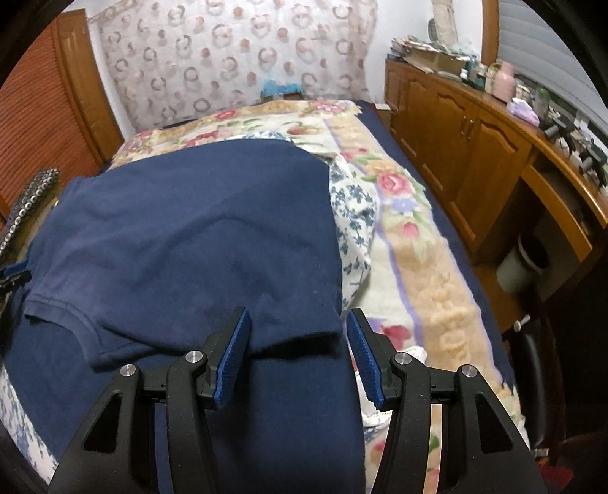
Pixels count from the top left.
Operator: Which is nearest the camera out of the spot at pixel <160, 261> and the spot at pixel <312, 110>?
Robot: spot at pixel <160, 261>
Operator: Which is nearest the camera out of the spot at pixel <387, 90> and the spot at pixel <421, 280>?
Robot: spot at pixel <421, 280>
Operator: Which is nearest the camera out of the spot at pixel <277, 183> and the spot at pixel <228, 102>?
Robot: spot at pixel <277, 183>
